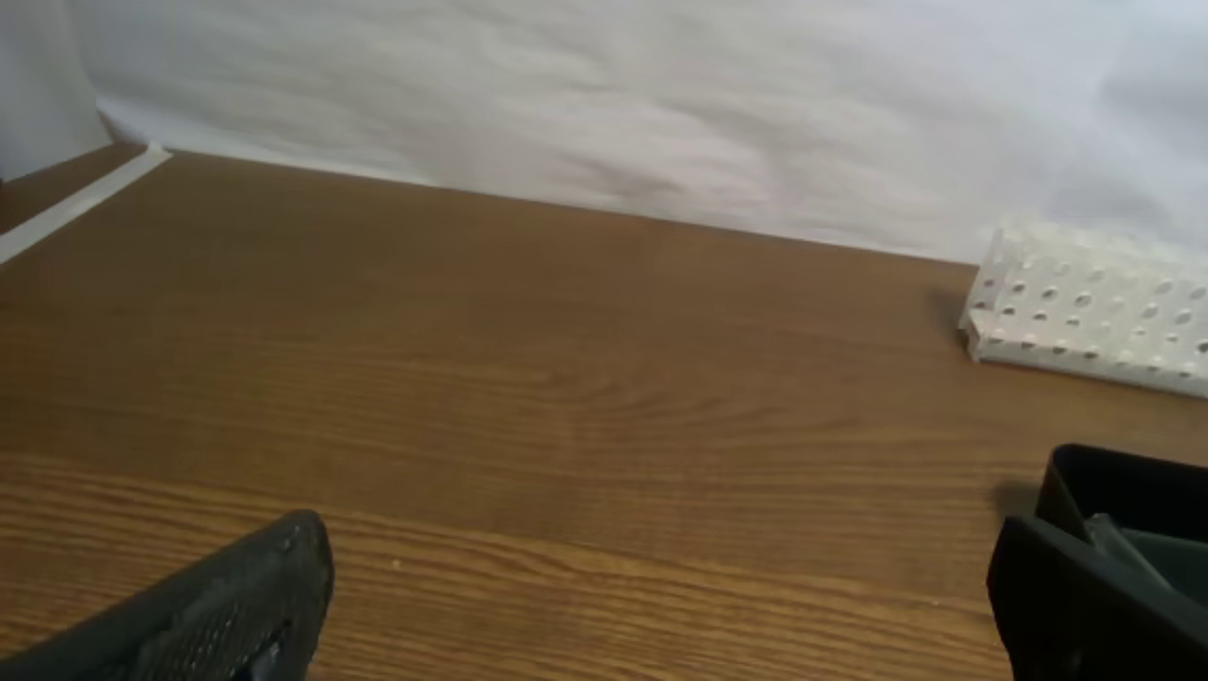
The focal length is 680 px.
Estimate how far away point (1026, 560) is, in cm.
8.5
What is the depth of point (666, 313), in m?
0.493
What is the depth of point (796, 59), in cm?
56.1
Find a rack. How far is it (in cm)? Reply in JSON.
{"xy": [1121, 309], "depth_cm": 44.6}
